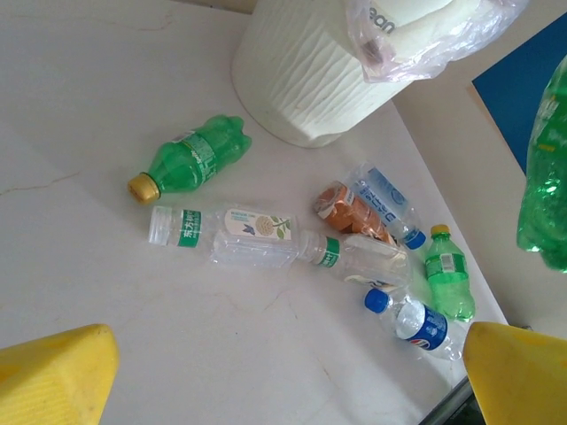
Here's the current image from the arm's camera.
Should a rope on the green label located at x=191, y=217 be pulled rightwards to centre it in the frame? yes
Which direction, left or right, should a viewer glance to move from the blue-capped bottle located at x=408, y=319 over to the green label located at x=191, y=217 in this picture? left
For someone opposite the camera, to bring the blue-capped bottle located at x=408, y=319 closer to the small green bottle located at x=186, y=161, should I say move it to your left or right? right
